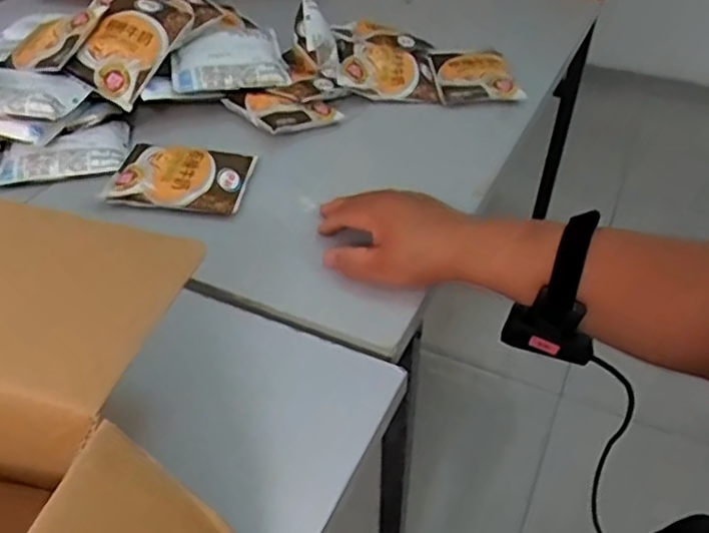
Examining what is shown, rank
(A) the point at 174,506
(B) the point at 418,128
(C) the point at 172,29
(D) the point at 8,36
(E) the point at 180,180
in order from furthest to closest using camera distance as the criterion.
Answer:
1. (D) the point at 8,36
2. (B) the point at 418,128
3. (C) the point at 172,29
4. (E) the point at 180,180
5. (A) the point at 174,506

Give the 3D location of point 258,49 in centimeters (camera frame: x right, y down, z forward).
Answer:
(-11.2, -25.4, 78.5)

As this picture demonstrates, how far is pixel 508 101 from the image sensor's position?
81.9 cm

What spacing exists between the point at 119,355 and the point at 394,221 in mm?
254

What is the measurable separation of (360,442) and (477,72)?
0.543 meters

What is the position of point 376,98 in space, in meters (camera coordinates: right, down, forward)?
(0.026, -0.205, 0.821)

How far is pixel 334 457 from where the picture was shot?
0.503m

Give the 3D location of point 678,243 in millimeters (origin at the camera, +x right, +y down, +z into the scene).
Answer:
(232, -16, 480)

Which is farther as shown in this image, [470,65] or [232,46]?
[470,65]

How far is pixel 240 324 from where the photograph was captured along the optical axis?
53.9cm

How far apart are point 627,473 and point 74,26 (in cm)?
91.2

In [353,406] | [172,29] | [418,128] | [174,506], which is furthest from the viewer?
[418,128]

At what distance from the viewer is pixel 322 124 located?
30.07 inches

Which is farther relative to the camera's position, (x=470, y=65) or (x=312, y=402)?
(x=470, y=65)

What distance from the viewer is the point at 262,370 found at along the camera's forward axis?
528 mm

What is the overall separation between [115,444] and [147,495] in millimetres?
30

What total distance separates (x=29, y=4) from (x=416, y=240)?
948mm

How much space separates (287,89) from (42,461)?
0.512m

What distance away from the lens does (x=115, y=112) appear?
753 millimetres

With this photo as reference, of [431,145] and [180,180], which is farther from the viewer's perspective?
[431,145]

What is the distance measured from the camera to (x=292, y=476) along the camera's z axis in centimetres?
50.5

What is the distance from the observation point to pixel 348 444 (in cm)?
50.3

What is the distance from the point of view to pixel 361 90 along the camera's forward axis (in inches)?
32.02
